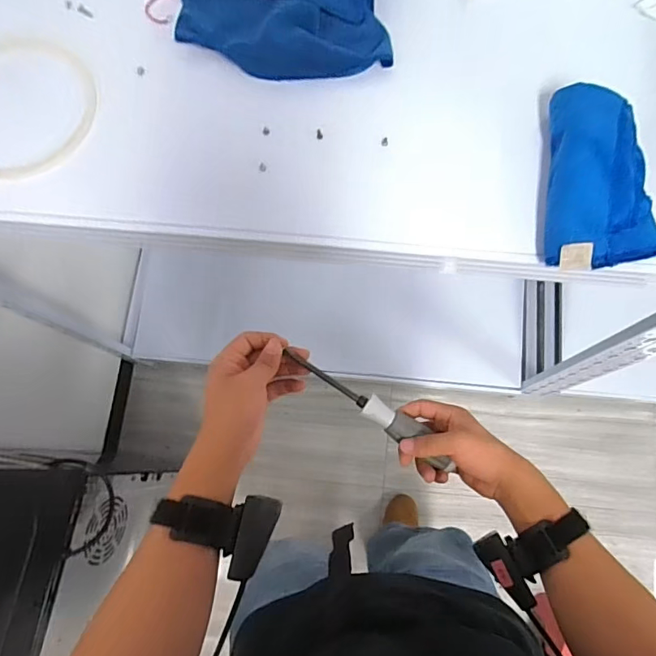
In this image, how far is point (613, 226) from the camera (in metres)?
0.452

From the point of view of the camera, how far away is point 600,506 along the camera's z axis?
122.0 centimetres

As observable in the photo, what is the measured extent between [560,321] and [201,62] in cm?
108.4

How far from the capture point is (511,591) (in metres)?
0.391

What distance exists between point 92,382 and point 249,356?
0.916 metres

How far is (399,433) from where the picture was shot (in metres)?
0.447

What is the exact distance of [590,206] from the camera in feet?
1.515

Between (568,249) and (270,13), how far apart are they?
425 mm

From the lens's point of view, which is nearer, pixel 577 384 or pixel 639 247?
pixel 639 247

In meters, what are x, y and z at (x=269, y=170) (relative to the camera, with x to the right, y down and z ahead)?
(-0.063, -0.180, 0.563)

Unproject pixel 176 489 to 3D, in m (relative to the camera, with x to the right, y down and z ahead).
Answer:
(-0.123, 0.135, 0.388)

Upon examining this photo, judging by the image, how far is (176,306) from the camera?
4.661 ft

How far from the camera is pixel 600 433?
1284 mm

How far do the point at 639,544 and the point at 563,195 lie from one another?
117.9 centimetres

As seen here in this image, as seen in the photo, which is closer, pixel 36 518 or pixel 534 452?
pixel 36 518

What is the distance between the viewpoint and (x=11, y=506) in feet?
1.812

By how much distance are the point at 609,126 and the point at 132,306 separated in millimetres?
1238

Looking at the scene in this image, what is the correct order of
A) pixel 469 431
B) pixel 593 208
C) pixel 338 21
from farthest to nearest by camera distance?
pixel 338 21
pixel 593 208
pixel 469 431

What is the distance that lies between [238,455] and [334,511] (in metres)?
0.972

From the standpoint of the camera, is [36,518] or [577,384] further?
[577,384]

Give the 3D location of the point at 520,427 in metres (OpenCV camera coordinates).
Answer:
(0.554, 0.288, 1.255)

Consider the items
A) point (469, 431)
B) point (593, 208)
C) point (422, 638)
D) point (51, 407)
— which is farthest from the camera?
point (51, 407)

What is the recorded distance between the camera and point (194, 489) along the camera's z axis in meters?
0.388
